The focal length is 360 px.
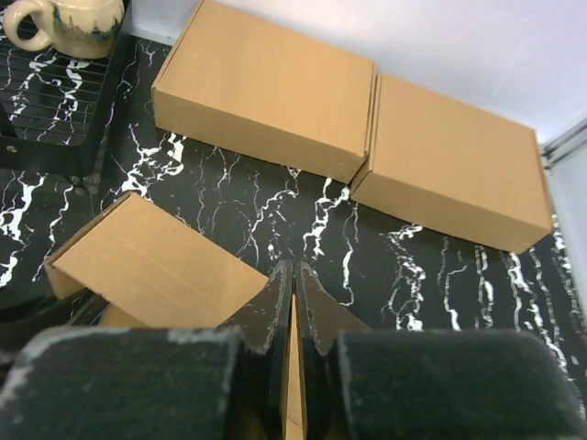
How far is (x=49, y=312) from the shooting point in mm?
195

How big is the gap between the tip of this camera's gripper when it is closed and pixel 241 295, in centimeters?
6.3

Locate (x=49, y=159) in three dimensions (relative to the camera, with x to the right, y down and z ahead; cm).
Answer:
(-24.0, -6.2, 34.4)

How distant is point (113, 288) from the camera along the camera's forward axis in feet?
0.590

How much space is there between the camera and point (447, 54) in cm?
52.6

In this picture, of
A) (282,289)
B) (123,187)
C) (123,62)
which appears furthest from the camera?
(123,62)

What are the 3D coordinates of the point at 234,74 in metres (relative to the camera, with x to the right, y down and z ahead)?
(-0.076, -0.182, 0.436)

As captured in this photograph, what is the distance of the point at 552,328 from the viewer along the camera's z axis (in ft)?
1.524

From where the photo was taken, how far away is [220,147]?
0.458 meters

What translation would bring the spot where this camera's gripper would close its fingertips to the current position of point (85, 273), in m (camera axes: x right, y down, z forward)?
(-0.104, 0.006, 0.029)

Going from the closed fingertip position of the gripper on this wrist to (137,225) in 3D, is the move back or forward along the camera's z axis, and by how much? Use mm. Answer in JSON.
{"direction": "forward", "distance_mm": 53}

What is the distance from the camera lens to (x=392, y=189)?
0.440 m

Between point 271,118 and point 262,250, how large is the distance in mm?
154

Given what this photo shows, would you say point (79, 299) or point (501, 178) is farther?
point (501, 178)

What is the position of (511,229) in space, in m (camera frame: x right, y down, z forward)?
(0.280, 0.007, 0.465)

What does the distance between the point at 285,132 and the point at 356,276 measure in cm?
18.9

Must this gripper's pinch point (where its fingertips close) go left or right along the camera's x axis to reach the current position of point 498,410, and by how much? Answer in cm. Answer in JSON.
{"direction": "right", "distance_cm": 1.9}

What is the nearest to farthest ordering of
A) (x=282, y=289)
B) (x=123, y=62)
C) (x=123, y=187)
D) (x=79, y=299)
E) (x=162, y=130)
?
(x=282, y=289) < (x=79, y=299) < (x=123, y=187) < (x=162, y=130) < (x=123, y=62)

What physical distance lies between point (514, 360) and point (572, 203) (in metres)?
0.720

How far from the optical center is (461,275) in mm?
466

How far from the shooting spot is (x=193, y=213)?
0.409 meters

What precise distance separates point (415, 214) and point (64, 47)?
483 millimetres

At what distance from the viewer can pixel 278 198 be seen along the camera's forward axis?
0.447 meters

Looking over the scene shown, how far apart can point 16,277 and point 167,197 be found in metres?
0.160

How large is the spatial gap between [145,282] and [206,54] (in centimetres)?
34.9

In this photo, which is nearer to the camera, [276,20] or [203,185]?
[203,185]

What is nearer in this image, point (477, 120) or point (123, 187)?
point (123, 187)
